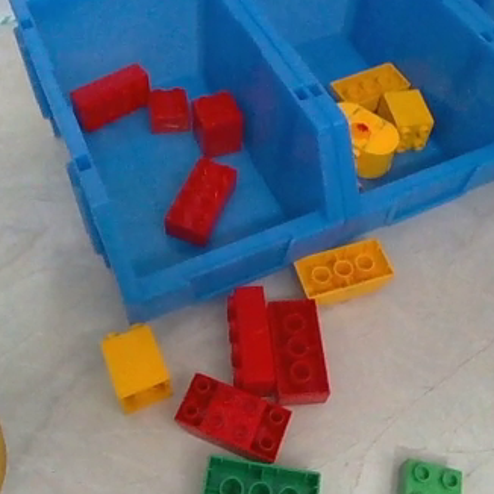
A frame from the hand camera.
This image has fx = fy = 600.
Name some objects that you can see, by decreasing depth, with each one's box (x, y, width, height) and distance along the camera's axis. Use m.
- yellow toy brick: [332, 64, 79, 48]; 0.511 m
- red toy brick: [149, 88, 42, 45]; 0.490 m
- yellow toy brick: [377, 89, 56, 63]; 0.483 m
- red toy brick: [70, 64, 80, 68]; 0.479 m
- yellow toy brick: [338, 102, 61, 77]; 0.462 m
- red toy brick: [192, 91, 52, 67]; 0.459 m
- red toy brick: [165, 158, 71, 87]; 0.427 m
- yellow toy brick: [294, 239, 100, 66]; 0.411 m
- red toy brick: [227, 286, 49, 111]; 0.370 m
- red toy brick: [268, 300, 62, 105]; 0.367 m
- yellow toy brick: [102, 324, 71, 90]; 0.350 m
- red toy brick: [176, 373, 115, 89]; 0.347 m

